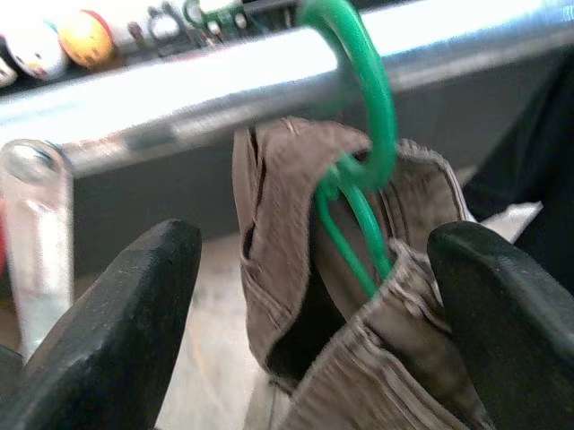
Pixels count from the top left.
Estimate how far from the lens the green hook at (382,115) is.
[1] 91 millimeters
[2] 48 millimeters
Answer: [1] 91 millimeters
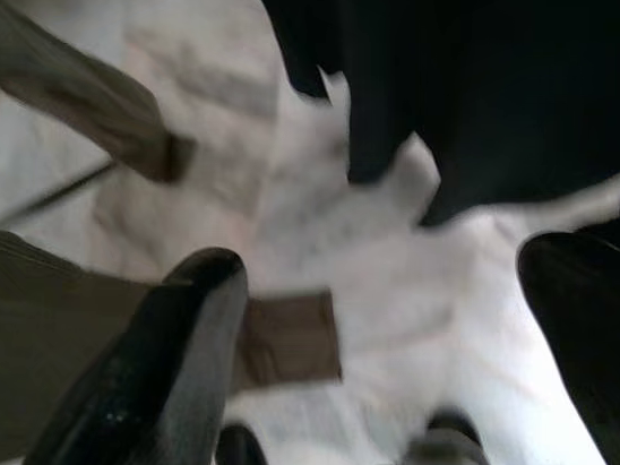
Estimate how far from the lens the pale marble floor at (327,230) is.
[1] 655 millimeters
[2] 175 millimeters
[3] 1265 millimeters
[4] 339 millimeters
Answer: [1] 655 millimeters
